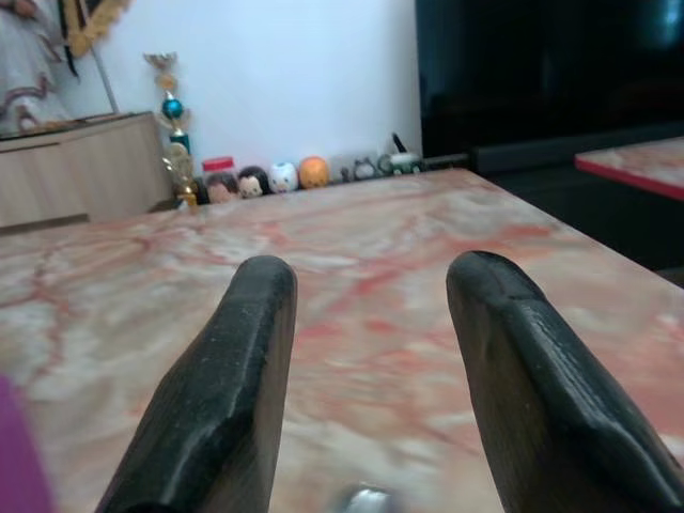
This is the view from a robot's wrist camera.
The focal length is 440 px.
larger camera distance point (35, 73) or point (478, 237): point (35, 73)
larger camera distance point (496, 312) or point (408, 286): point (408, 286)
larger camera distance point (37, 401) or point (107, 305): point (107, 305)
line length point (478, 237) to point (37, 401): 457 mm
